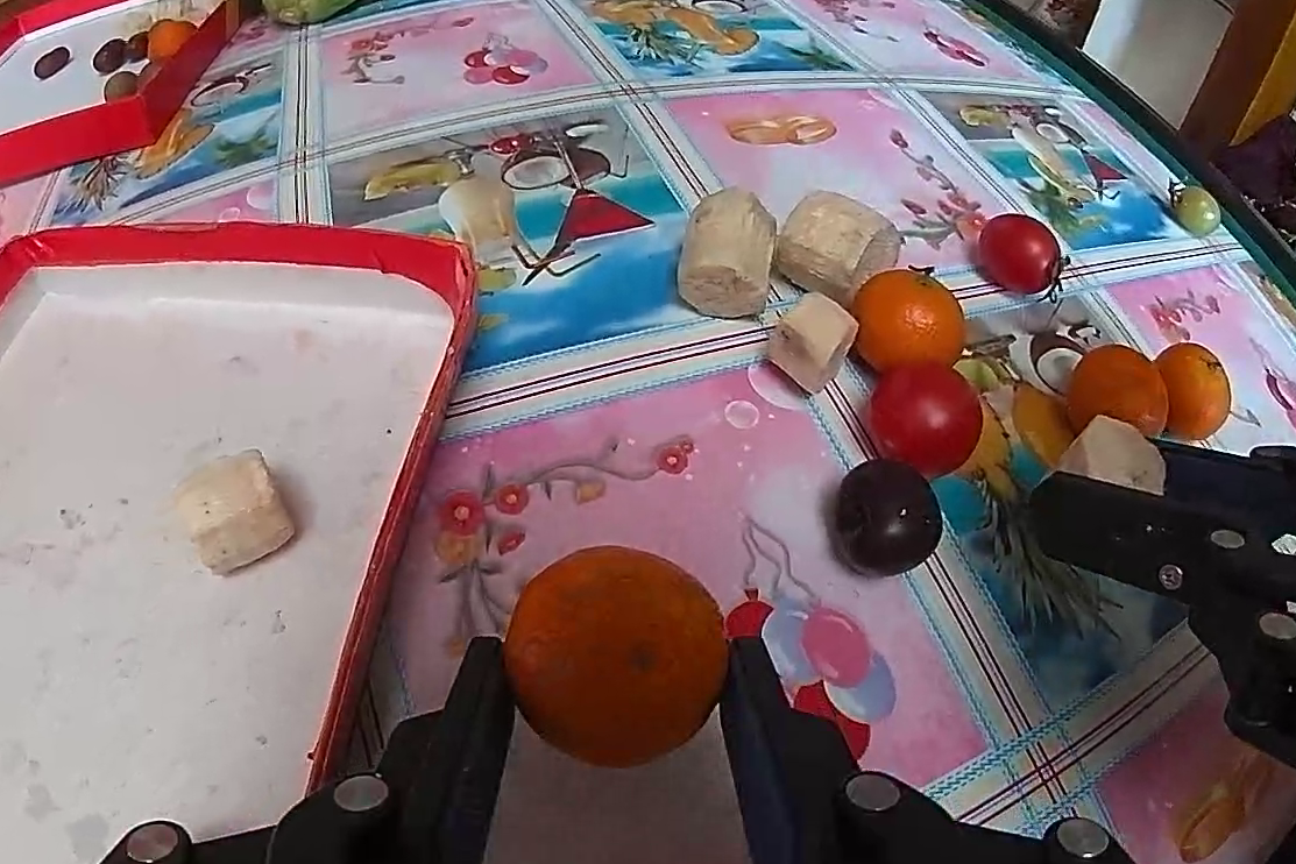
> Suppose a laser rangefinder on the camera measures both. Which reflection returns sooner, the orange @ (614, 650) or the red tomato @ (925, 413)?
the orange
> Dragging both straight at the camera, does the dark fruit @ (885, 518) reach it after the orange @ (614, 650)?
yes
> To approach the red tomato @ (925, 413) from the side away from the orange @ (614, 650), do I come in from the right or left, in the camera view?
right
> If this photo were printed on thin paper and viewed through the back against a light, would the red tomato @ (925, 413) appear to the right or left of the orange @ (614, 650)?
left
